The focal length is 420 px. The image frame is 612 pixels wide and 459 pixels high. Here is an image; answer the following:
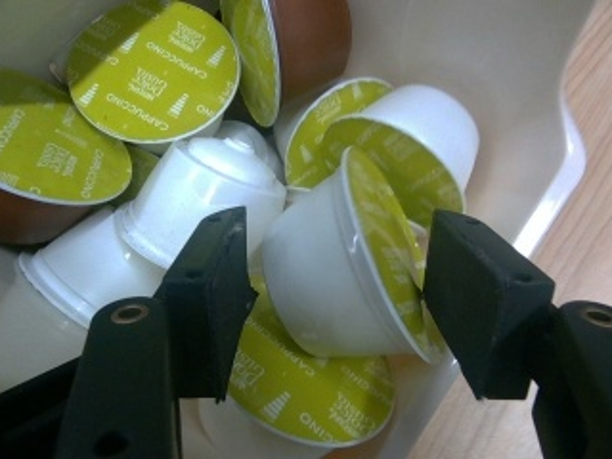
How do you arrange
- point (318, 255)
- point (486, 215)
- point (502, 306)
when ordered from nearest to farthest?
point (502, 306), point (318, 255), point (486, 215)

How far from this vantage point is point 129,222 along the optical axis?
111 millimetres

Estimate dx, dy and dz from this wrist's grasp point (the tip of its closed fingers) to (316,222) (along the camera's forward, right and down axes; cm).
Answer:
(-2.3, -0.6, -0.9)

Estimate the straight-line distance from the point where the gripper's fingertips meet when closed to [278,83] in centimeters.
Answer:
5.1

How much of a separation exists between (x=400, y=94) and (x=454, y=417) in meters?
0.112

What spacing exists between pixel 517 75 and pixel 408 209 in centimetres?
4.9

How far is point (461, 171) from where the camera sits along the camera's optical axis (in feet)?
0.388

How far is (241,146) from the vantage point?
123mm

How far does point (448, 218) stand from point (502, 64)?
0.205 ft

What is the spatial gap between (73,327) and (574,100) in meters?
0.213

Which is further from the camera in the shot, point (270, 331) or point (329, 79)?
point (329, 79)

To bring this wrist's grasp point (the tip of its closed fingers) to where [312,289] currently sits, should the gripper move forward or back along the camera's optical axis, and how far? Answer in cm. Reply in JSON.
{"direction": "back", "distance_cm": 2.3}

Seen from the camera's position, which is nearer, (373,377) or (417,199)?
(373,377)

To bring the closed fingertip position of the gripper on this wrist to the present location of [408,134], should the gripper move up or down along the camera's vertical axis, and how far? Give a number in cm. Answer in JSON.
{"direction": "up", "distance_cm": 3.3}

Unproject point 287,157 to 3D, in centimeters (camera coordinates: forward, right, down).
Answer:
(14.3, -0.6, -2.5)

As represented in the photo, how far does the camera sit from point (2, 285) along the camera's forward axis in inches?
4.08

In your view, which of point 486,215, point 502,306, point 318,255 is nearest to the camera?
point 502,306

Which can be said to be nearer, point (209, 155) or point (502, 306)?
point (502, 306)

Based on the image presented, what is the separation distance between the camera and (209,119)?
0.127m

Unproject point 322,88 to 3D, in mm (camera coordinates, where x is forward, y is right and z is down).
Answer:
(133, 5, -45)

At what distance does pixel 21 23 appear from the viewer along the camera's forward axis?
11.7cm

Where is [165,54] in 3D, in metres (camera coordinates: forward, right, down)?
(0.131, -0.045, -0.056)

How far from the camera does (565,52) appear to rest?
0.108 metres

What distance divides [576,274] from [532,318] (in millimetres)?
110

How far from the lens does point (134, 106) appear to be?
12.5 centimetres

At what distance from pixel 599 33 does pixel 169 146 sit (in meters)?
0.206

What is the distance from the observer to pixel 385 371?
103mm
